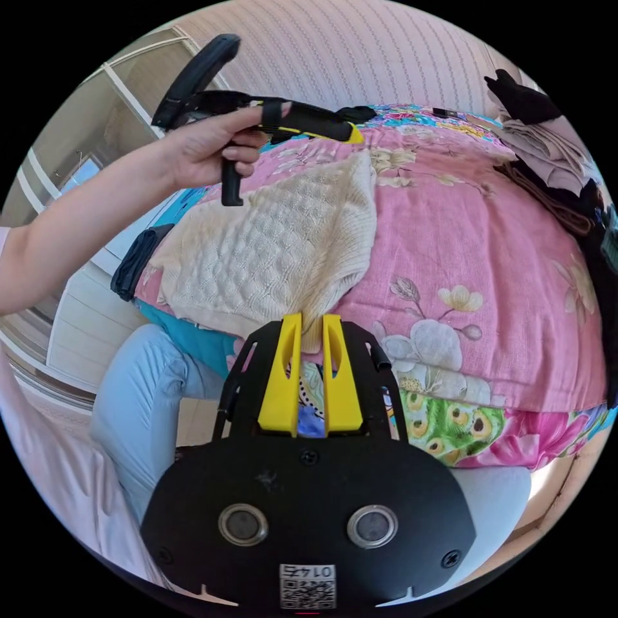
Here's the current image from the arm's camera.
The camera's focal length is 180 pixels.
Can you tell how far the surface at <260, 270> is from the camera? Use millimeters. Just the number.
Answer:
262
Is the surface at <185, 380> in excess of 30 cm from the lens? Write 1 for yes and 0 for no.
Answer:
1
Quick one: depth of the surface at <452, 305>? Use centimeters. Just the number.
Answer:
15.9
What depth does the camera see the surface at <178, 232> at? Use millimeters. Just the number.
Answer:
422
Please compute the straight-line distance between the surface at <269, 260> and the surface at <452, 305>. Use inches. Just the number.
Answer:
9.7
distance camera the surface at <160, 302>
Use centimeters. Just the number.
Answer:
39.9
